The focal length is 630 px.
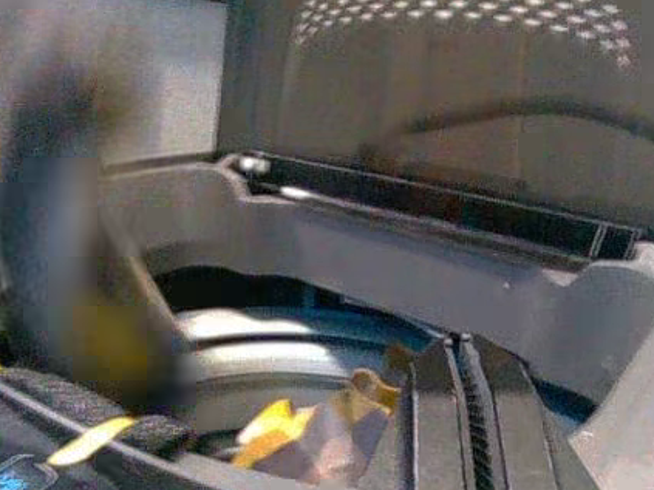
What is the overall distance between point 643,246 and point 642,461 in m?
0.210

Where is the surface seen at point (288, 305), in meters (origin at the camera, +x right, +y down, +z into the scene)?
(-0.032, 0.052, 0.545)

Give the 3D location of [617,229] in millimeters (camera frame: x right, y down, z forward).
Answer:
(175, -10, 360)

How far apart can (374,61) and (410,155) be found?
0.075 m

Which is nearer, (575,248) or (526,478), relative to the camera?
(526,478)

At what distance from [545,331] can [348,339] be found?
0.611 feet

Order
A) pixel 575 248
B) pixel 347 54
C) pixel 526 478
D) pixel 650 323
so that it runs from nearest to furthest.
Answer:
pixel 526 478 < pixel 650 323 < pixel 575 248 < pixel 347 54

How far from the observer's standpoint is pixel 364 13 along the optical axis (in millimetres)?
467

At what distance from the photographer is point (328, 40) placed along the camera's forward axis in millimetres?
490

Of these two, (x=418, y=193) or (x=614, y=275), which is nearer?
(x=614, y=275)

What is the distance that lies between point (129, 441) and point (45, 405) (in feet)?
0.093

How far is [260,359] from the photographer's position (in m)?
0.512

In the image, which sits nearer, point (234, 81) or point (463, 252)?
point (463, 252)

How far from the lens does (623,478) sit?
0.540ft

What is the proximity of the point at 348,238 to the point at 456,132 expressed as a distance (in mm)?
115

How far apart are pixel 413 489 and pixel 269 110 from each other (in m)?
0.489

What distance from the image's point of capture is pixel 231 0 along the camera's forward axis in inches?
21.31

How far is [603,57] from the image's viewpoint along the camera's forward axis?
362mm

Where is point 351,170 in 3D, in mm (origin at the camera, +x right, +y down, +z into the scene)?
(20, -57, 486)

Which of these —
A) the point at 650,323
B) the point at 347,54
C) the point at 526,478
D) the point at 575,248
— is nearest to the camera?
the point at 526,478

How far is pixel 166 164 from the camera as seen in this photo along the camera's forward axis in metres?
0.531

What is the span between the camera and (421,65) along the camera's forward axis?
444 mm

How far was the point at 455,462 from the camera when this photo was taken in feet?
0.239
